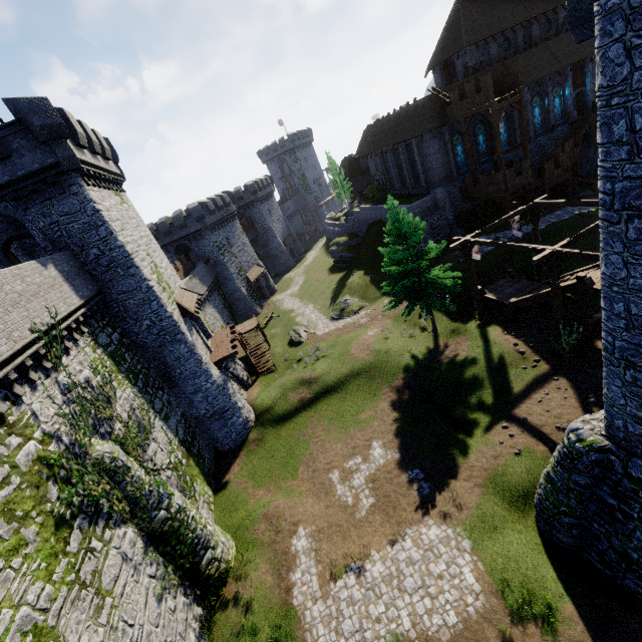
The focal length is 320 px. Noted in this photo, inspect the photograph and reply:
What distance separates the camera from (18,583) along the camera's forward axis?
26.0ft

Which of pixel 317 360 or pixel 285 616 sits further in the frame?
pixel 317 360

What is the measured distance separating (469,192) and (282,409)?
30.2 m

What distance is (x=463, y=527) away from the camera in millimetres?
13375

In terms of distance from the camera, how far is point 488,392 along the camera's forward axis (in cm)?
1894

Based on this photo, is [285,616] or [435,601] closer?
[435,601]

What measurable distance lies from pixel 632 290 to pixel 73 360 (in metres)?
19.1

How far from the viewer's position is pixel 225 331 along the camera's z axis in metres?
28.5

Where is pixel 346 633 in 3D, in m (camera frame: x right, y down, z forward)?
(0.94, 11.54, 11.85)

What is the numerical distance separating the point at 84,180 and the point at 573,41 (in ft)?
170

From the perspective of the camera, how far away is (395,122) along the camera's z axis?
128 feet

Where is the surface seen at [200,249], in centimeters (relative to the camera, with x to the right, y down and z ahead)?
(-1659, -985, 4406)

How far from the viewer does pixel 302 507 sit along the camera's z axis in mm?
17234

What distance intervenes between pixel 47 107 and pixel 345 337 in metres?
25.7

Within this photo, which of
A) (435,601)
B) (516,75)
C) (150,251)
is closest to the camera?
(435,601)

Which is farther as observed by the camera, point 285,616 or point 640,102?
point 285,616

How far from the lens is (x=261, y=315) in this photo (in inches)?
1874

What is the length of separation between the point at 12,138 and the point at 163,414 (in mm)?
16009

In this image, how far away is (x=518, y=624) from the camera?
33.9 ft

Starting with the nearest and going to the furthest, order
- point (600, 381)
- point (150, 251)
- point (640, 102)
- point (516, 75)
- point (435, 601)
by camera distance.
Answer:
1. point (640, 102)
2. point (435, 601)
3. point (600, 381)
4. point (150, 251)
5. point (516, 75)

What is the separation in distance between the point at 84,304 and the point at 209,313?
22.5m

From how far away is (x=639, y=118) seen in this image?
5191mm

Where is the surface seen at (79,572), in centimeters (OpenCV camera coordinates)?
(-717, 747, 954)
